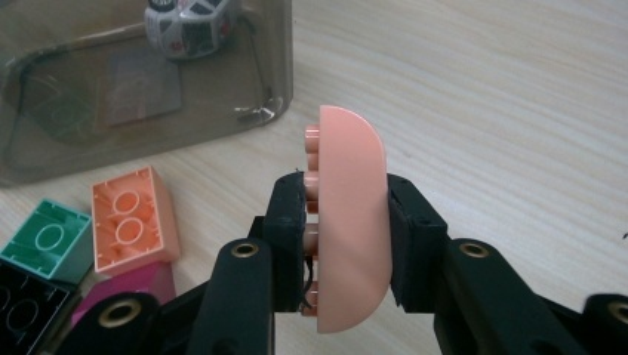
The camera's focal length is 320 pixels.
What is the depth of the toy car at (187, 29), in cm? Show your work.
Physical span ~ 5.2 cm
Edge pixels: (145, 29), (230, 29)
Apparent span = 230 - 145 = 85 px
Depth = focal length * physical span / apparent span = 320 * 5.2 / 85 = 19.6 cm
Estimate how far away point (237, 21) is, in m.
0.245
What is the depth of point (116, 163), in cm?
19.7
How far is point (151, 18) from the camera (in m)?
0.191
